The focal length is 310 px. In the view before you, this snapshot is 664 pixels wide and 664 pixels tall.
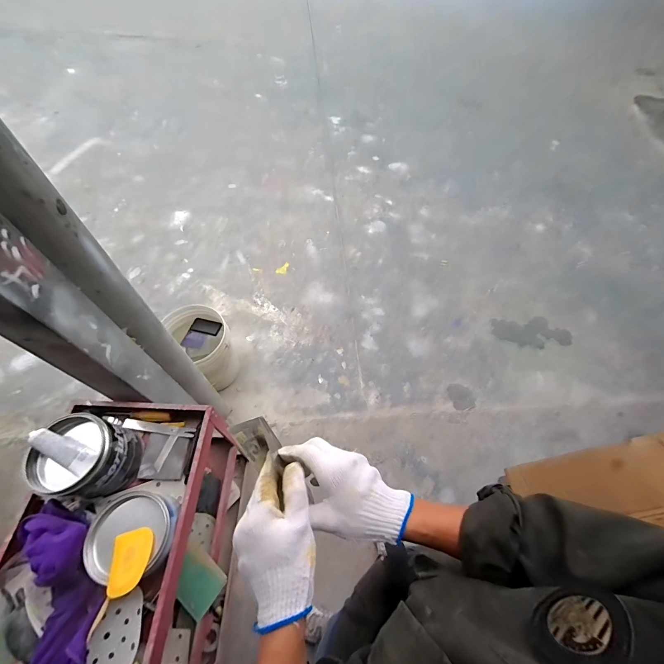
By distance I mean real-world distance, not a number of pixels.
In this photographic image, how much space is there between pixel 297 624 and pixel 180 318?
133.7 cm

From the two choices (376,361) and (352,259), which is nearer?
(376,361)

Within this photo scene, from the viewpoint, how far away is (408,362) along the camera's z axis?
5.448 feet

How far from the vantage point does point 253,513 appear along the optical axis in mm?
321

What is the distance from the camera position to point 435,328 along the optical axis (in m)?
1.74

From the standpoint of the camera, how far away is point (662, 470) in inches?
32.89

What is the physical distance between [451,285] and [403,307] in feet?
0.96

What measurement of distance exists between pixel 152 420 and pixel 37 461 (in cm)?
22.4

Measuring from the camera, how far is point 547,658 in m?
0.22

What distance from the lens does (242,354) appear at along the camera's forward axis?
1687 mm

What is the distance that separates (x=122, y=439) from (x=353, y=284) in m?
1.46

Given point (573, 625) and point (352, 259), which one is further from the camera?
point (352, 259)

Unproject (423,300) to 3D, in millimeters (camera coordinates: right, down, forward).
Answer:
(512, -175, 1740)

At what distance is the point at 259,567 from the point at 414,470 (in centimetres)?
122.3

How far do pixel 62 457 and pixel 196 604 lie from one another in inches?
21.05

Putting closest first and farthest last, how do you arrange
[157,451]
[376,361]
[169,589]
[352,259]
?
[169,589] → [157,451] → [376,361] → [352,259]

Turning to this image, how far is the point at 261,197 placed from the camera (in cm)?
223.4

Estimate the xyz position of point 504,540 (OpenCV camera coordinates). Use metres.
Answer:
(0.174, 0.211, 0.314)

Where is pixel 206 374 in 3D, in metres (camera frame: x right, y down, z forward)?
(-0.530, 0.181, 1.315)

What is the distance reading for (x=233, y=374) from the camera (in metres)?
1.60

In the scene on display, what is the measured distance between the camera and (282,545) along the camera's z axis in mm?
307

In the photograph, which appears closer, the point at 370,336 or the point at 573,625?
the point at 573,625

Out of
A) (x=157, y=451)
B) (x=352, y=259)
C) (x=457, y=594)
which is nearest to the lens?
(x=457, y=594)
